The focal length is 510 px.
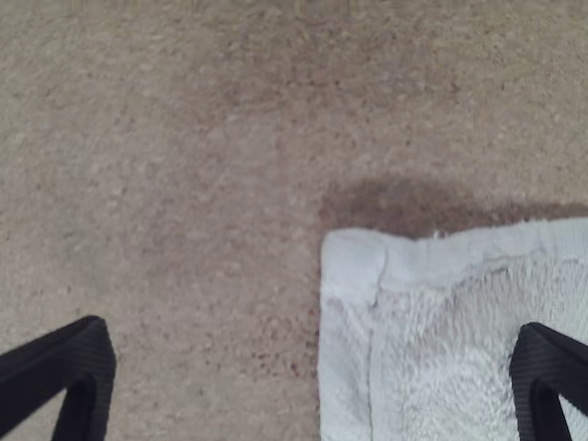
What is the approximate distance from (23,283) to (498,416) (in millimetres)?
126

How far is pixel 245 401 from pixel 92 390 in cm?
4.2

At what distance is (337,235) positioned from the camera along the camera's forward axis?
108 mm

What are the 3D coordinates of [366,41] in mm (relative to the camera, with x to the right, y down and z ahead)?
(11, -40, 102)

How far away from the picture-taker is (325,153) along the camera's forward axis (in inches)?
4.18

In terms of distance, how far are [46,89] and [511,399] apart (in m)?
0.14

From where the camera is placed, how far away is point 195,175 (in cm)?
10.6

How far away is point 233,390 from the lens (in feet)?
0.38

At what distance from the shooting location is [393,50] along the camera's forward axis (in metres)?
0.10

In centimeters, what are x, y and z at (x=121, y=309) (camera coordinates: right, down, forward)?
(-4.6, 1.9, 11.1)

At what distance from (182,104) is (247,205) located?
0.03 m

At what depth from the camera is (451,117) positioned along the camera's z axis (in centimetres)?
10.6

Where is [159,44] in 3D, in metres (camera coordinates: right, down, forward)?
(-0.035, -0.041, 0.100)

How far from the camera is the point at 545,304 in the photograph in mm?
110

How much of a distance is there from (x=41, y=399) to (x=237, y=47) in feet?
0.26

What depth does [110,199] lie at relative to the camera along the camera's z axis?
0.11m

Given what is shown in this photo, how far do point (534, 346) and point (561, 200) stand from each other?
4.1 cm

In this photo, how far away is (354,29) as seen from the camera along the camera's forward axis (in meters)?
0.10
